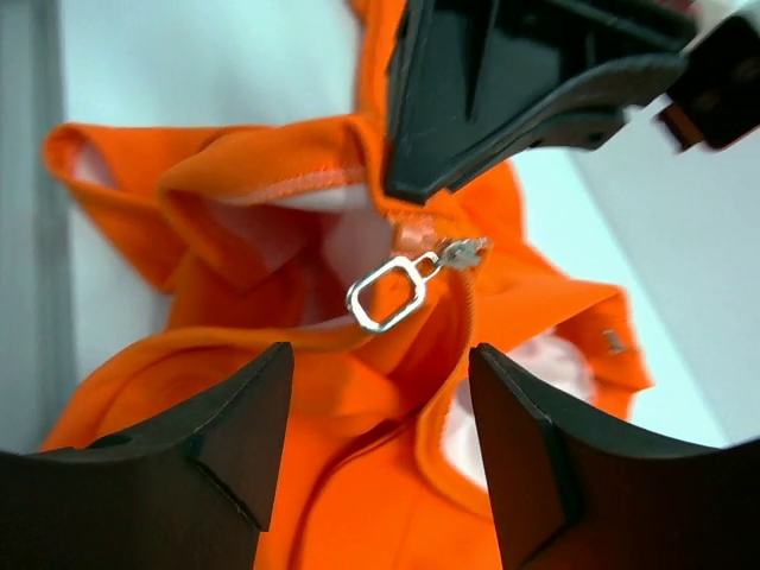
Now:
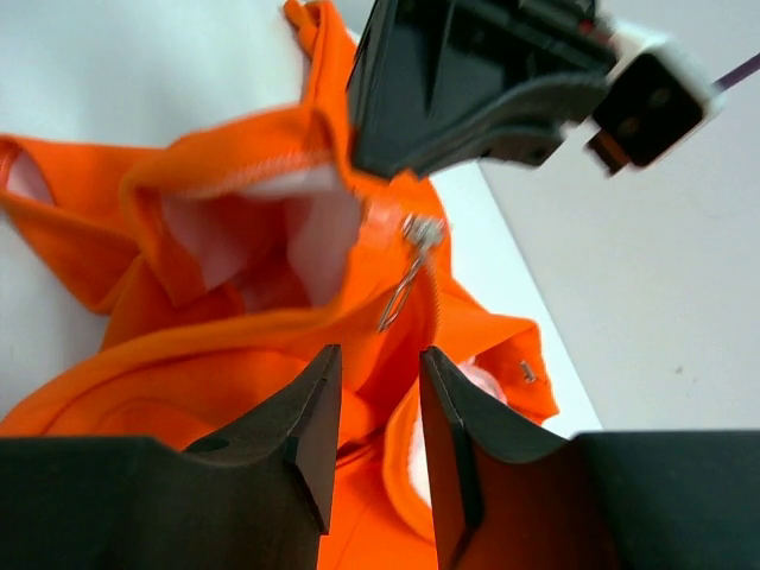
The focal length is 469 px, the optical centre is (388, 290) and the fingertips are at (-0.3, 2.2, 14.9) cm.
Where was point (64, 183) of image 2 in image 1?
[129, 168]
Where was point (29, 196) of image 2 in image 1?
[95, 182]
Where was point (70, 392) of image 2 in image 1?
[129, 369]
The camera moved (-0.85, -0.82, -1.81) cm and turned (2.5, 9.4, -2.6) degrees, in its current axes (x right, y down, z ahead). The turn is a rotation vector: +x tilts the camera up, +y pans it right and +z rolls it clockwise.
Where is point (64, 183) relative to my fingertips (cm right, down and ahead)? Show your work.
In image 1: (129, 168)
Lens distortion: small
Corrected for the turn = (129, 168) rotated by (-2.5, -9.4, 2.6) degrees = (28, 163)
Shift in x = 28 - 64 = -36 px
Pixels from centre = 28 - 388 = -360 px
Depth = (focal length * move right - pixels from centre * move ahead) / shift = (469 * (-0.85) - (-360) * (-1.81)) / (-36) = (-398.65 - 651.6) / (-36) = -1050.25 / (-36) = 29.2 cm
Right of the camera: about -20.5 cm
Down from the camera: about -6.8 cm
From the fingertips = (right, down, depth) - fingertips = (-20.5, -6.8, 29.2) - (-0.3, 2.2, 14.9) = (-20.2, -9.0, 14.3) cm
Would closing now pinch that exact spot? no
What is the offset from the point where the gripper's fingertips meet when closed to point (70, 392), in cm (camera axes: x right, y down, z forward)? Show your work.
In image 1: (129, 369)
Lens distortion: small
Corrected for the turn = (129, 369) rotated by (-2.5, -9.4, 2.6) degrees = (10, 386)
Shift in x = 10 - 70 = -60 px
Pixels from centre = 10 - 388 = -378 px
Depth = (focal length * move right - pixels from centre * move ahead) / shift = (469 * (-0.85) - (-378) * (-1.81)) / (-60) = (-398.65 - 684.18) / (-60) = -1082.83 / (-60) = 18.0 cm
Right of the camera: about -12.4 cm
Down from the camera: about 4.0 cm
From the fingertips = (right, down, depth) - fingertips = (-12.4, 4.0, 18.0) - (-0.3, 2.2, 14.9) = (-12.1, 1.8, 3.1) cm
Would closing now pinch that exact spot? no
